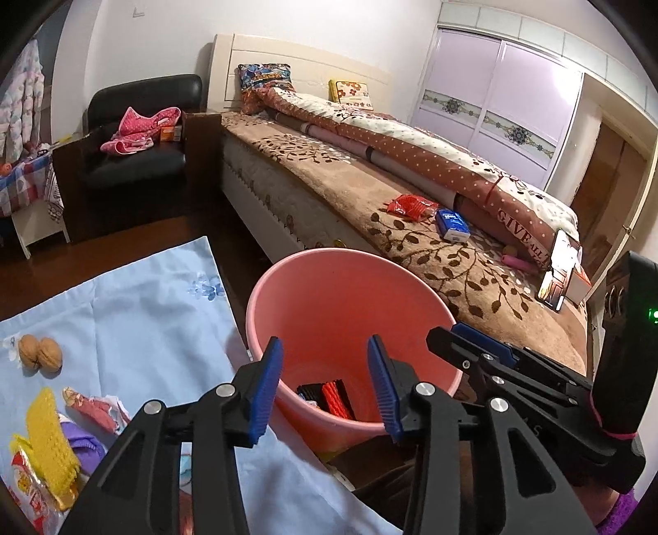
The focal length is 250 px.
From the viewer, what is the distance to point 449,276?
1.269 feet

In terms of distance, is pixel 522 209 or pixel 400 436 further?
pixel 522 209

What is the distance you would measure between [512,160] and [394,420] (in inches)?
107.52

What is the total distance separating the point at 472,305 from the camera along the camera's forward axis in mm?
351

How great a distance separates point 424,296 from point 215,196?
1.279 metres

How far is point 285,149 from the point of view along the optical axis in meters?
0.747

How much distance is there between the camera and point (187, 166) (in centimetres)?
102.9

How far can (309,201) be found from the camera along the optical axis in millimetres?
629

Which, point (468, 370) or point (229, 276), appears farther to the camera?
point (229, 276)

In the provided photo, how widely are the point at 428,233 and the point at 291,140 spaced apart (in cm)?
66.9

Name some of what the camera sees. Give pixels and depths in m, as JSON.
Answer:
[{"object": "blue-clothed counter", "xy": [136, 313], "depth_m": 0.213}, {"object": "pink bucket", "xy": [411, 288], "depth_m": 0.313}]

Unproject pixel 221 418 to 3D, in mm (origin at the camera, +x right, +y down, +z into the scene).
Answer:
(-32, 42, 63)

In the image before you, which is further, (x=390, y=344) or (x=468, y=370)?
(x=390, y=344)

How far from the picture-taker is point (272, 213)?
32.48 inches

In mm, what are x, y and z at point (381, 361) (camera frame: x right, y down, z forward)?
(22, 34, 99)

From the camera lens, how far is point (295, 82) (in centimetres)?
148.2

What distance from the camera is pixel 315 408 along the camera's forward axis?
0.161 m

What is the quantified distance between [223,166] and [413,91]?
2.428 meters
